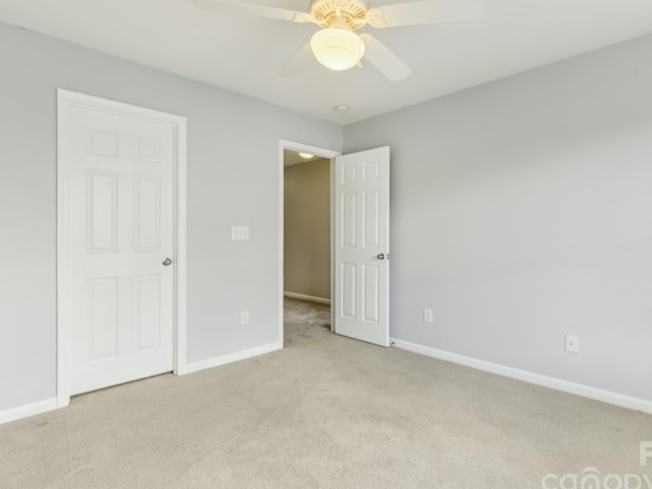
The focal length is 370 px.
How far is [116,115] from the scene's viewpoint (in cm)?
274

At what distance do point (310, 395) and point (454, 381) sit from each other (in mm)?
1096

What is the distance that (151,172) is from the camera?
9.54 feet

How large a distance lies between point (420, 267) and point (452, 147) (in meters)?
1.13

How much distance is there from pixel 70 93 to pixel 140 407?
82.2 inches

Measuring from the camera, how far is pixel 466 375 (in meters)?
2.89

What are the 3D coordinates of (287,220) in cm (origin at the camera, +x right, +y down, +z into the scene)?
(-70, -45, 690)

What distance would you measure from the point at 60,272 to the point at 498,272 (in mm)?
3122

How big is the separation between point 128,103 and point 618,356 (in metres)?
3.81

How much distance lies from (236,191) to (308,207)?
3.19 m

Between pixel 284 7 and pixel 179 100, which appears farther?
pixel 179 100

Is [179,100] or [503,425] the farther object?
[179,100]

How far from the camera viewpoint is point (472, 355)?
3.07 metres

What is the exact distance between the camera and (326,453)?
1908mm

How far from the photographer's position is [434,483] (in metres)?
1.66

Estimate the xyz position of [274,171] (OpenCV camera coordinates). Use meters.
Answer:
(-0.49, -0.71, 3.55)

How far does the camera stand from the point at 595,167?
7.76ft

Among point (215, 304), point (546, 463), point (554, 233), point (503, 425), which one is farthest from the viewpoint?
point (215, 304)

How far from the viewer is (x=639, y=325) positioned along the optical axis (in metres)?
2.22

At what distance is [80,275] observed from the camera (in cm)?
265

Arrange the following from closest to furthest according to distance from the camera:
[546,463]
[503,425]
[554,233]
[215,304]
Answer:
1. [546,463]
2. [503,425]
3. [554,233]
4. [215,304]

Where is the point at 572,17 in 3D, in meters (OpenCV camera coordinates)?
(1.43, -1.32, 2.00)

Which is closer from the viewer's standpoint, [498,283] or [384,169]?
[498,283]
